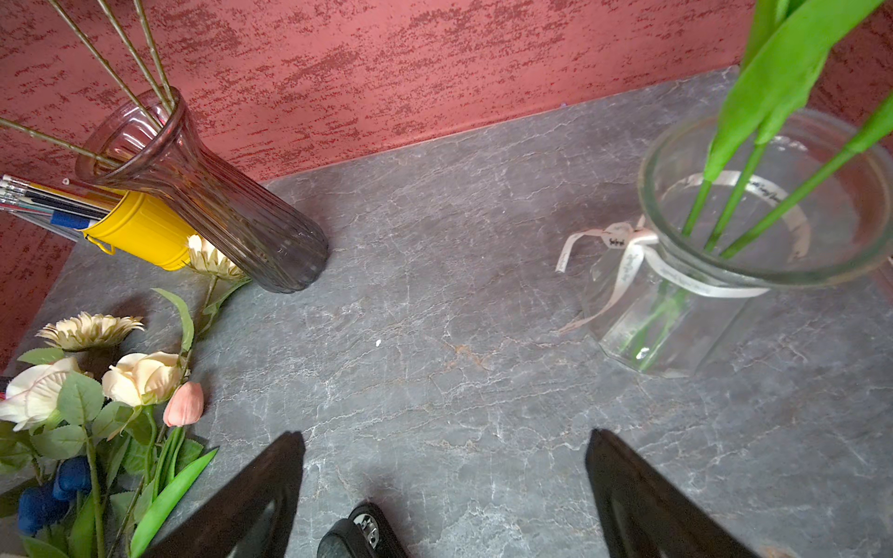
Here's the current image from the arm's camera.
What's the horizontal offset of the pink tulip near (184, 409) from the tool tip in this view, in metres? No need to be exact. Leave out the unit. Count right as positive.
-0.29
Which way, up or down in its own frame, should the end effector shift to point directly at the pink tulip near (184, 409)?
down
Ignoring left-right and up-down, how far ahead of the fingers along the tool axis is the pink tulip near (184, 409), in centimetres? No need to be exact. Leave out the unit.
19
